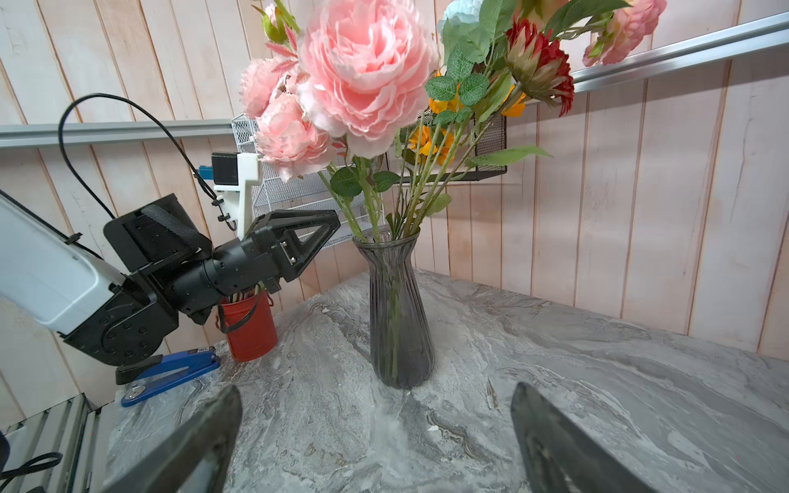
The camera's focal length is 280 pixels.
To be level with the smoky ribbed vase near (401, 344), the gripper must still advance 22.9 centimetres.
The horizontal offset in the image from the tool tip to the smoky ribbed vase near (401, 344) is 3.0 centimetres to the right.
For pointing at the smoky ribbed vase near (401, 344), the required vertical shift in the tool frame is down.
